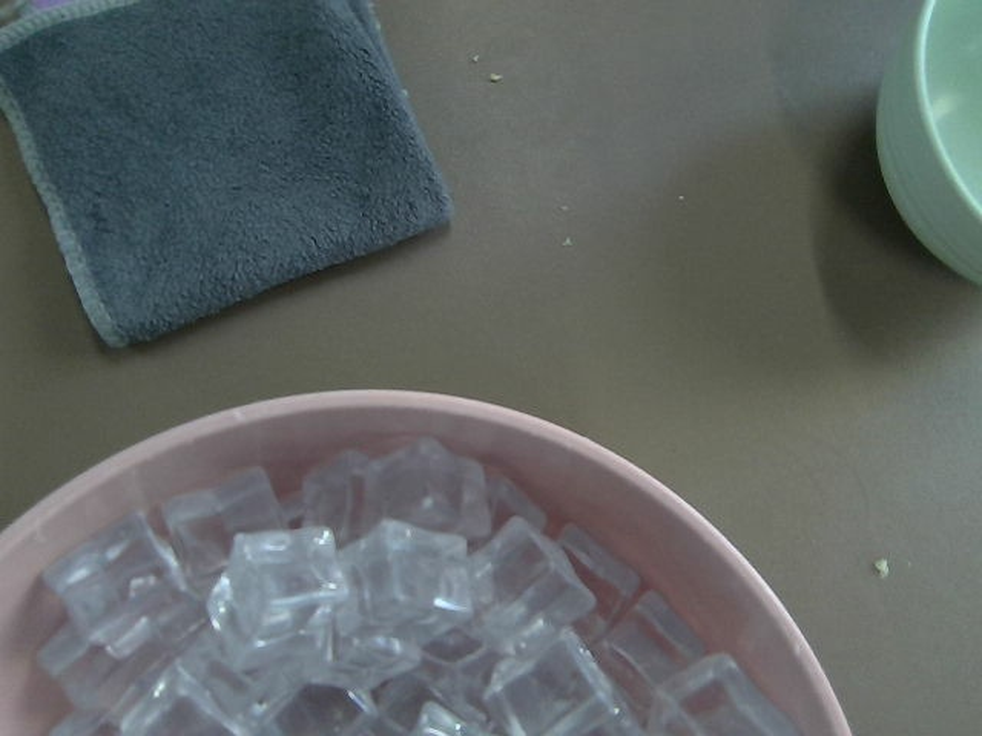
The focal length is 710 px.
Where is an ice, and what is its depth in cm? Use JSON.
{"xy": [203, 520], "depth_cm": 16.0}
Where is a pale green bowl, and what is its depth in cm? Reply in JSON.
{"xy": [929, 115], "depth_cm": 21.1}
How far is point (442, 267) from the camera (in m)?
0.25
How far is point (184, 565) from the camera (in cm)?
16.0
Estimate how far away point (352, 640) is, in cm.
16.6
